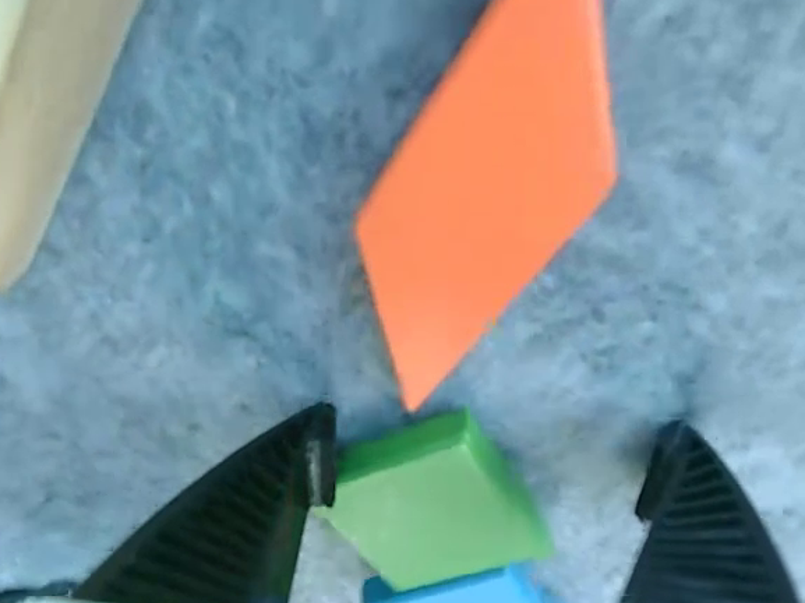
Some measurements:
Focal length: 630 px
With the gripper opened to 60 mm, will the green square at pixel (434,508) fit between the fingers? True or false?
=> true
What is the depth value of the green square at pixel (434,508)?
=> The green square at pixel (434,508) sits about 121 mm away.
